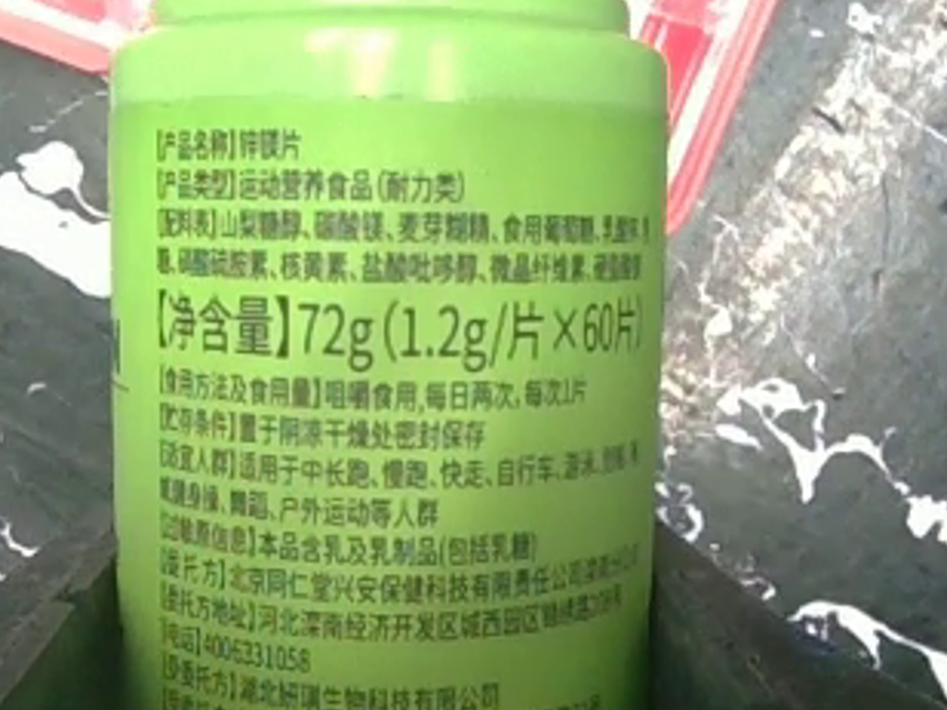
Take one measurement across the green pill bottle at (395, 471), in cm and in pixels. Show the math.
Actual span: about 4.5 cm
Edge pixels: (114, 468), (652, 474)
Span in pixels = sqrt((652 - 114)^2 + (474 - 468)^2) = 538 px
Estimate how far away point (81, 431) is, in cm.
19.1
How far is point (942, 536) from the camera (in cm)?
18.9
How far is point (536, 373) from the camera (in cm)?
10.1
